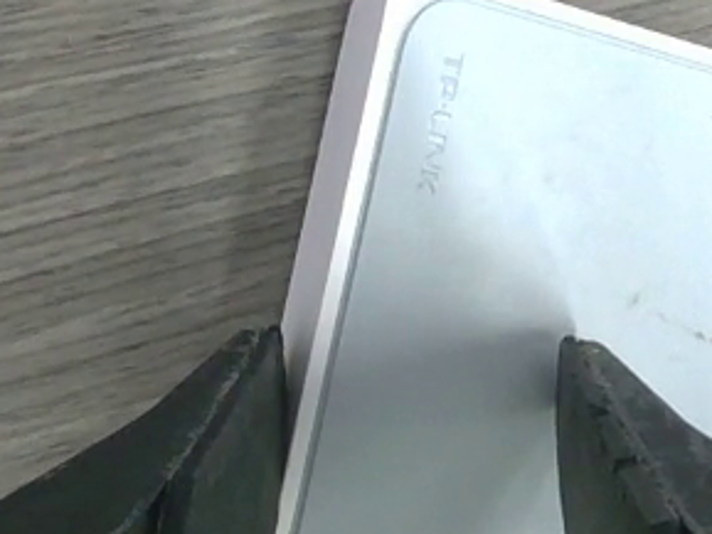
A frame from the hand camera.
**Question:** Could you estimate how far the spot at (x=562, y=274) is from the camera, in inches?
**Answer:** Looking through the camera, the spot at (x=562, y=274) is about 5.8 in away.

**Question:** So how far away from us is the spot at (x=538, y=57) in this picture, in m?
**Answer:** The camera is separated from the spot at (x=538, y=57) by 0.142 m.

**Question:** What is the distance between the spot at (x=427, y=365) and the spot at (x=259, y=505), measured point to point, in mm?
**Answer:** The distance of the spot at (x=427, y=365) from the spot at (x=259, y=505) is about 36 mm.

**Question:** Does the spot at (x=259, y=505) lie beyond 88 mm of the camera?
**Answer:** yes

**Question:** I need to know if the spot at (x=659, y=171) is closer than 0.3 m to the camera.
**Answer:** yes

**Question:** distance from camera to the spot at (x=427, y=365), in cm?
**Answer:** From the viewpoint of this photo, the spot at (x=427, y=365) is 14.5 cm away.

